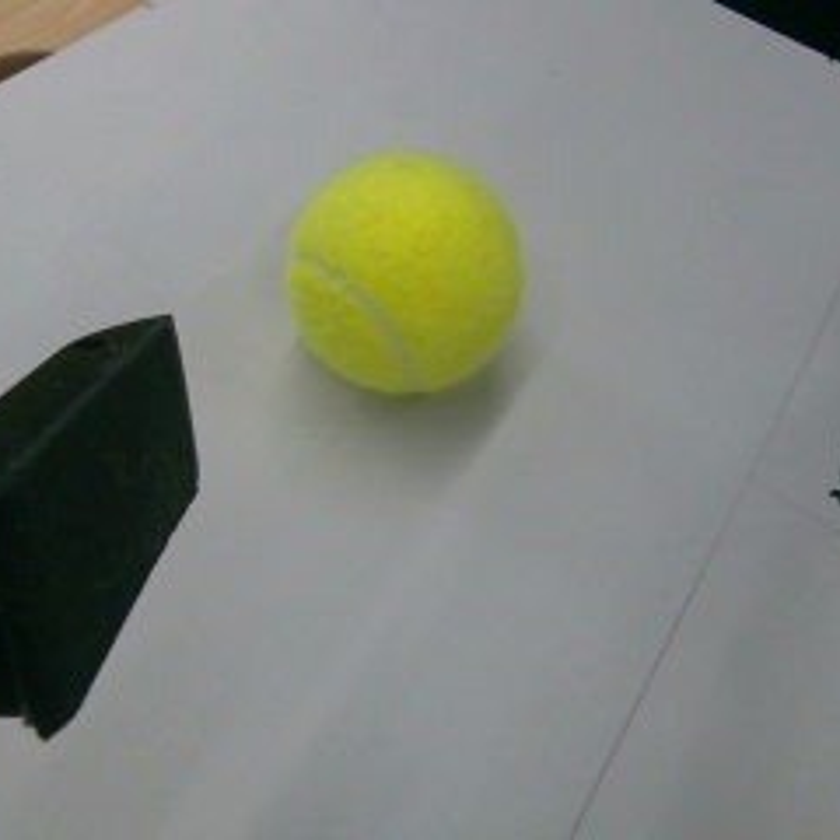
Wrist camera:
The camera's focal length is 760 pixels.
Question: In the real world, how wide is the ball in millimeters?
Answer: 62 mm

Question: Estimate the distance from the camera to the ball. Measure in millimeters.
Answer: 187 mm

